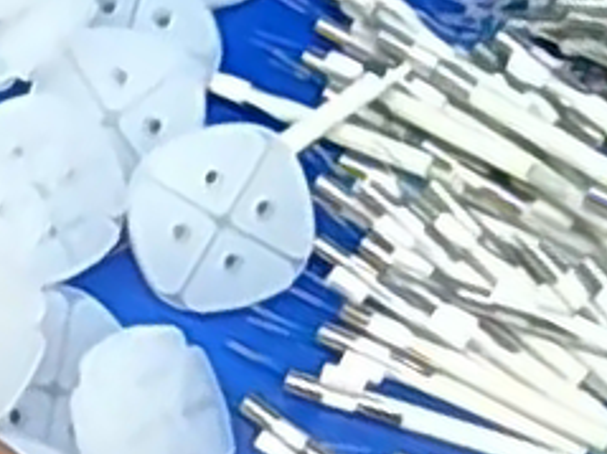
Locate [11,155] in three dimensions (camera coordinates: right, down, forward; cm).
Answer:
(-5.5, -1.3, 27.4)

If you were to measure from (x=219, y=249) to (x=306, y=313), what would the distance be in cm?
2.2

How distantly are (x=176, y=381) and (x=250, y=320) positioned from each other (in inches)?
0.93

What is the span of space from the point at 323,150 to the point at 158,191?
3.7 cm

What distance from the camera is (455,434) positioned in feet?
0.957

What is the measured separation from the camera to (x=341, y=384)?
29.1 centimetres

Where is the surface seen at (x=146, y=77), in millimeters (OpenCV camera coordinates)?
(-31, -30, 293)

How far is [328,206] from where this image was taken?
0.991 feet

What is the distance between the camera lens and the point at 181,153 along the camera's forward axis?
0.935 ft

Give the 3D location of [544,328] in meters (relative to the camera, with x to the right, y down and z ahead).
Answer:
(0.044, 0.019, 0.290)

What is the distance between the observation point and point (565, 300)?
0.972 ft

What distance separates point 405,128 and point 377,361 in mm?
48

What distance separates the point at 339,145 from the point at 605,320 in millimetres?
60

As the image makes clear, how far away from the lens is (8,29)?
28.6 centimetres

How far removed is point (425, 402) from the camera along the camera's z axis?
0.294m

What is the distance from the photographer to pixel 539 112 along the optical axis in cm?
29.6

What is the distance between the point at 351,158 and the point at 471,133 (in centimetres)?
2.4

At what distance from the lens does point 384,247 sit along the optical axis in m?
0.299
